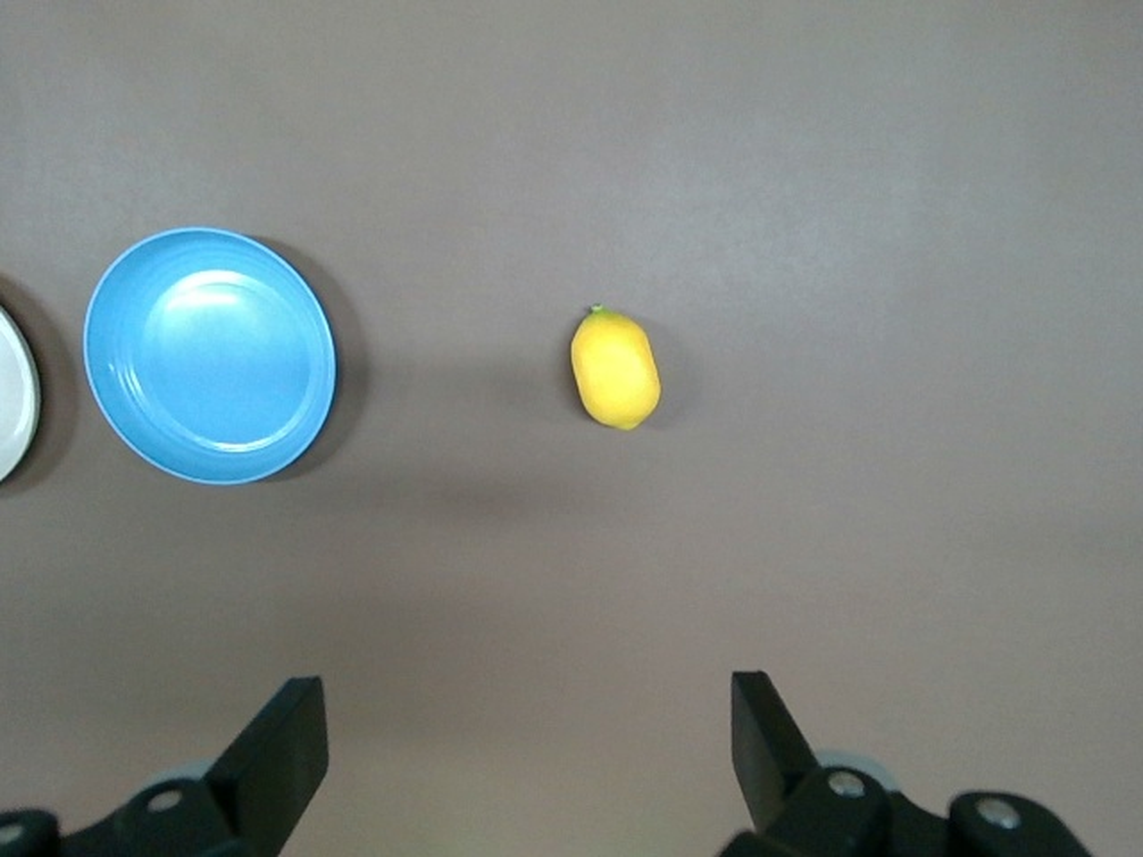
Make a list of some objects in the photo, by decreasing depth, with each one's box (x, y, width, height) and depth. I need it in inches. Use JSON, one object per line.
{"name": "white plate", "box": [0, 307, 39, 173], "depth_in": 21.5}
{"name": "blue plate", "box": [84, 229, 252, 255], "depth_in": 21.3}
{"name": "yellow lemon", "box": [572, 305, 89, 125], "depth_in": 18.7}

